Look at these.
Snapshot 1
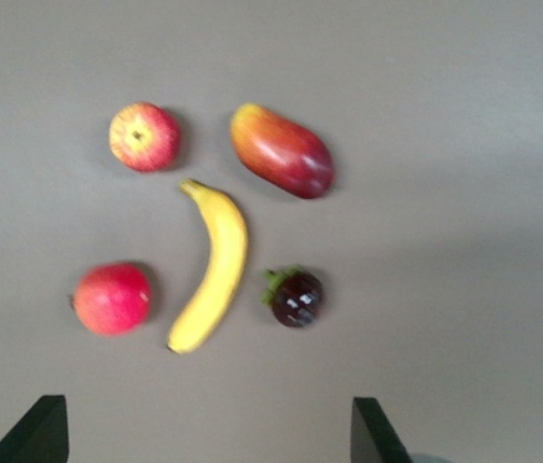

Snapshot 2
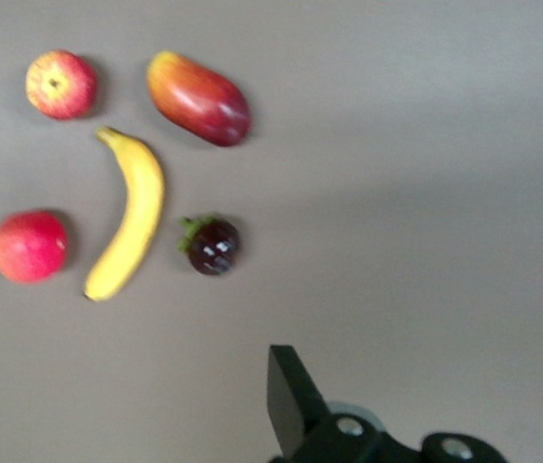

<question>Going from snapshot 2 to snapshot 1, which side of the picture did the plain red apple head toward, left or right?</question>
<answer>right</answer>
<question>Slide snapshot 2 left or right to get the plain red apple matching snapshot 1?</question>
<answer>right</answer>
